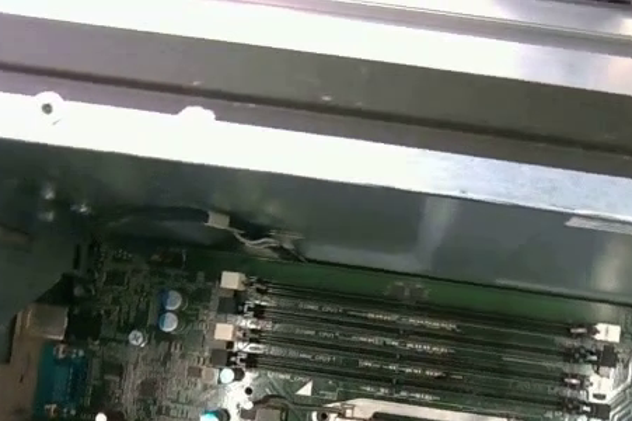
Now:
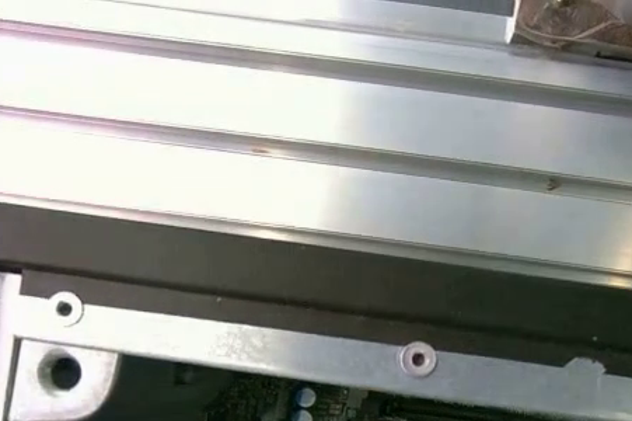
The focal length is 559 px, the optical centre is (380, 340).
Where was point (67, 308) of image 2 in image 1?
out of view
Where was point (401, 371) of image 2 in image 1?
[34, 120]
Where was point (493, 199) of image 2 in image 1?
hidden
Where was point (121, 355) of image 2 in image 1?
out of view
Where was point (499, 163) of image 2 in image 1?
hidden
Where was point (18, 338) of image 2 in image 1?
out of view
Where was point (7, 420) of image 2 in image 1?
out of view
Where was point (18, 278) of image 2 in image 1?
out of view
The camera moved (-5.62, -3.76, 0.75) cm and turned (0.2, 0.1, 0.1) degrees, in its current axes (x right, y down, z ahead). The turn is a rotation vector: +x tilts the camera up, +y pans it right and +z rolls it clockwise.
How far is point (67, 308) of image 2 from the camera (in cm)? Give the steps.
Same point in image 1: out of view, so can't triangulate
Estimated depth ≈ 7.9 cm
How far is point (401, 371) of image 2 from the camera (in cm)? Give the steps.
Same point in image 1: (34, 120)
Lens distortion: small
Without the rotation = (34, 120) rotated by (-0.2, -0.1, -0.1) degrees = (33, 123)
Parallax in x = 33 - 401 = -368 px
Pixels from centre = 33 - 380 = -347 px
Depth = (focal length × move right - pixels from centre × move ahead) / parallax = (559 × (-5.62) - (-347) × 0.75) / (-368) = (-3141.58 - (-260.25)) / (-368) = -2881.33 / (-368) = 7.8 cm
